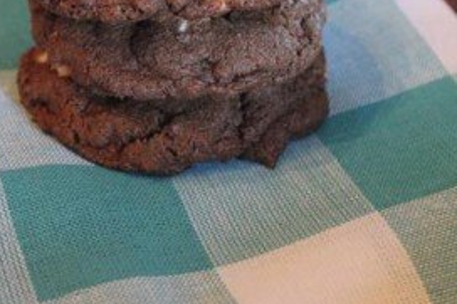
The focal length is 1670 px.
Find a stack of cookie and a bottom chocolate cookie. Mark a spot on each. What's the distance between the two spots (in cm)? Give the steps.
Stack of cookie: at (175, 26), depth: about 41.5 cm
Bottom chocolate cookie: at (173, 123), depth: about 42.2 cm
Difference across the image: about 2.5 cm
Depth difference = 42.2 - 41.5 = 0.7 cm
Total distance = sqrt(difference across the image^2 + depth difference^2) = sqrt(2.5^2 + 0.7^2) = 2.6 cm
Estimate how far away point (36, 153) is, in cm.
42.7
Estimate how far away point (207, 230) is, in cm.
40.7
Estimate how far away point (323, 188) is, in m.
0.42
